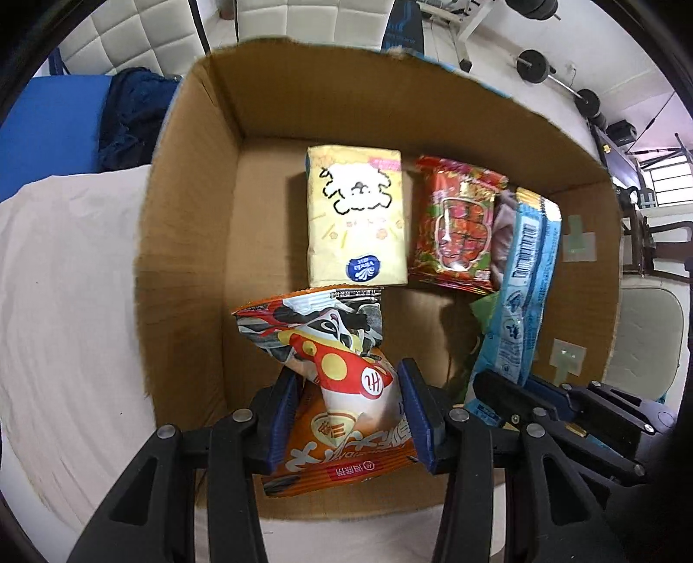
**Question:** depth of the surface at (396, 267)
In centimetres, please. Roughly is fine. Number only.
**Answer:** 16

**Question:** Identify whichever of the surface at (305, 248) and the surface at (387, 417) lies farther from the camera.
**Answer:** surface at (305, 248)

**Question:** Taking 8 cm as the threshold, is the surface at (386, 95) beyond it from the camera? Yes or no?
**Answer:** Yes.

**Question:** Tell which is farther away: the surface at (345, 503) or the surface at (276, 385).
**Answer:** surface at (345, 503)

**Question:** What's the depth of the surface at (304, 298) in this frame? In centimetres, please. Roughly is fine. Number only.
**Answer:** 10

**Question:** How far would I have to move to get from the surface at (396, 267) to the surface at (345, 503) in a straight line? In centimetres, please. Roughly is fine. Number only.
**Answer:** 15

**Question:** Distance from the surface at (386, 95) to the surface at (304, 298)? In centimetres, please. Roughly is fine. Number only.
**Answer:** 13

